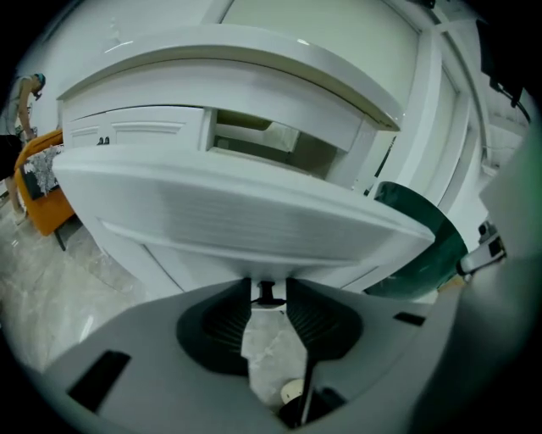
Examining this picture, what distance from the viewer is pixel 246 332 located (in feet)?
1.29

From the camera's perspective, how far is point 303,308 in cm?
7.9

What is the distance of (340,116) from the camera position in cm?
17.7

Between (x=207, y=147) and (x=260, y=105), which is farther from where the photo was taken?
(x=207, y=147)

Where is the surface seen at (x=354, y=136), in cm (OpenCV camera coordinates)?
(16.3, -15.7, 19.8)

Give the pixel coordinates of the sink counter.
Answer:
(255, 52)

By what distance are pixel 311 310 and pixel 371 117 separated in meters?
0.32

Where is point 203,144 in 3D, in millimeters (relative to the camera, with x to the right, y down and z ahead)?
(-121, -133, 199)

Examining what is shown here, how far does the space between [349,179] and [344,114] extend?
0.13 m

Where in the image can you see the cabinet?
[423,247]

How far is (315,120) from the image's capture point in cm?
18.4

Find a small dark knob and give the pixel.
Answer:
(269,291)

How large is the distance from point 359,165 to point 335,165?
0.05m

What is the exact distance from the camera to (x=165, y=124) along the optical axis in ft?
0.53

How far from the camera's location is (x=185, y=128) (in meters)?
0.17

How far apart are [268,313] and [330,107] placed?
0.70m

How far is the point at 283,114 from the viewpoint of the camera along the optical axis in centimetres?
17.7

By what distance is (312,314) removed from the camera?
6.8 cm
